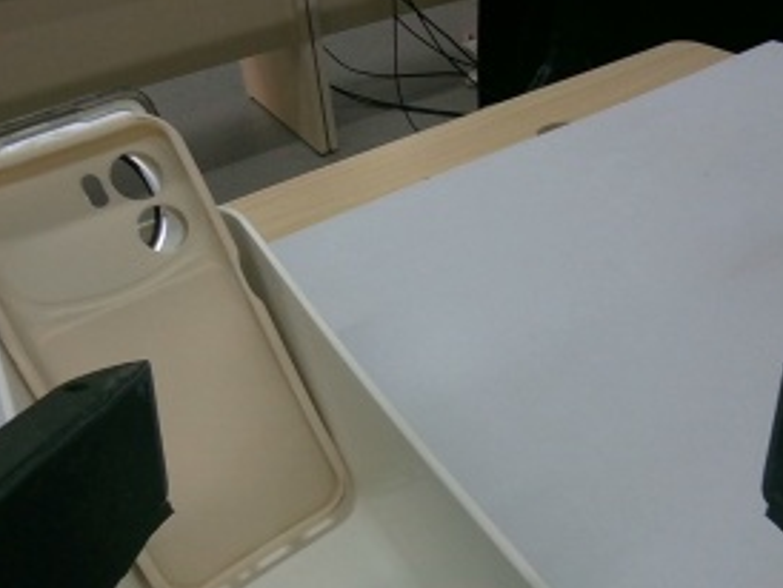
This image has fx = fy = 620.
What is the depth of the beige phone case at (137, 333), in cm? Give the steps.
True size ≈ 17.7 cm
Edge pixels: (39, 136), (256, 570)
Size in the image = √((256 - 39)² + (570 - 136)²) = 485 px
Depth = focal length × true size / size in the image = 620 × 17.7 / 485 = 22.6 cm
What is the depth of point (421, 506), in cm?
18.1
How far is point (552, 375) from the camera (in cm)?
30.6
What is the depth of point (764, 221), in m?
0.389
